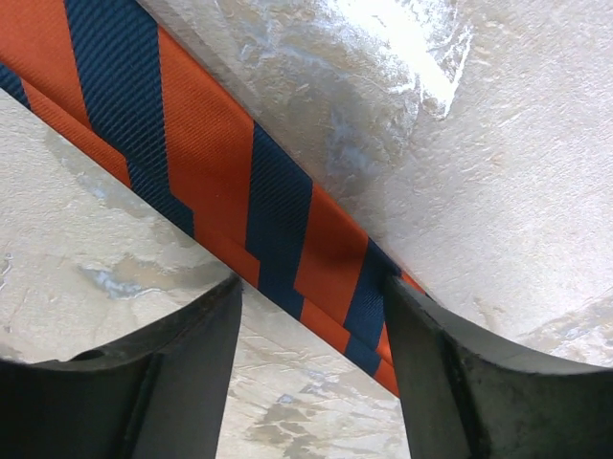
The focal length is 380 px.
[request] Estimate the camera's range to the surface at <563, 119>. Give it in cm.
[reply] 11.9 centimeters
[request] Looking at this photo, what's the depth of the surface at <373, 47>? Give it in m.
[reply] 0.102 meters
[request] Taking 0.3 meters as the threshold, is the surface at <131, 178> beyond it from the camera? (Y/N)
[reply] N
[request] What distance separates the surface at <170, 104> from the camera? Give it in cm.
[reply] 10.1 centimeters
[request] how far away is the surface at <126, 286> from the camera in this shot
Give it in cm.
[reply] 14.8 centimeters
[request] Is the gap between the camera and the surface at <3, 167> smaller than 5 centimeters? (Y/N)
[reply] N
